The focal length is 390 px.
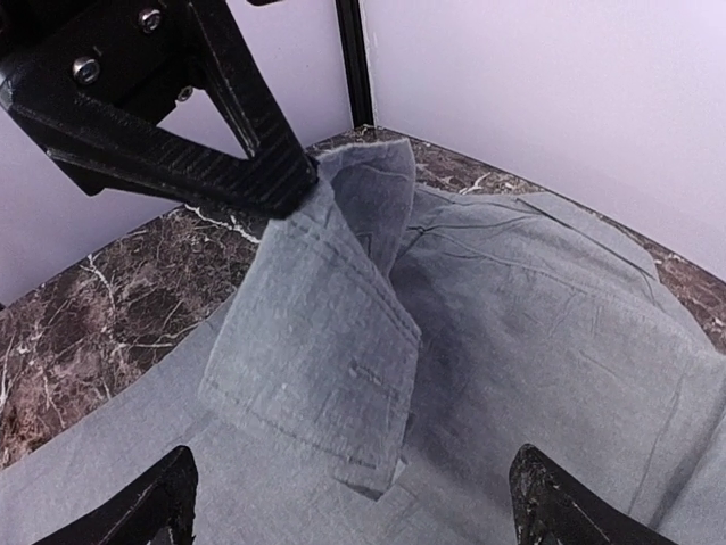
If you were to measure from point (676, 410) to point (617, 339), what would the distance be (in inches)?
2.90

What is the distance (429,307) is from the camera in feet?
1.046

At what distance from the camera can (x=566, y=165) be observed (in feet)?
1.442

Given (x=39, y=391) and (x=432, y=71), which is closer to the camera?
(x=39, y=391)

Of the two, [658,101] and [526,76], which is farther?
[526,76]

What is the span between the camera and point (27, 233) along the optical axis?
1.320 ft

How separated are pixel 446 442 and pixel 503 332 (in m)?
0.101

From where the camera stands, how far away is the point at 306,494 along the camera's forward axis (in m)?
0.209

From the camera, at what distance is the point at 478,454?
8.58 inches

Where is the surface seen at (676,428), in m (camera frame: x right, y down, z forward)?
(0.224, 0.110, 0.200)

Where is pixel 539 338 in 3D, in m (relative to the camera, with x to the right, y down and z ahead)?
(0.136, 0.051, 0.277)

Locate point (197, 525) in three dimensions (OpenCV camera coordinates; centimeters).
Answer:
(-10.3, 15.9, 19.4)

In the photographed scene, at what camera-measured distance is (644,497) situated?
0.172 metres

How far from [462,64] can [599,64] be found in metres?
0.202

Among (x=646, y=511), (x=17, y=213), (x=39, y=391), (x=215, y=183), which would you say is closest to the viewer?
(x=215, y=183)

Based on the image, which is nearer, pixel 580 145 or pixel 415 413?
pixel 415 413

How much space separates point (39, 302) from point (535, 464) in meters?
0.562

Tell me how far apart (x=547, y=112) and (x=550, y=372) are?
332 mm

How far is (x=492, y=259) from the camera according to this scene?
1.119 feet

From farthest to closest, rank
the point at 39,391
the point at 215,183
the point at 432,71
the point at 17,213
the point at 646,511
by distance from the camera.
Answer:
the point at 432,71 > the point at 17,213 > the point at 39,391 > the point at 646,511 > the point at 215,183

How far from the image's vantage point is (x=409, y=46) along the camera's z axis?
0.539 metres

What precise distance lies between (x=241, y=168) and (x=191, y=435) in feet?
0.769

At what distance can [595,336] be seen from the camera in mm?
263
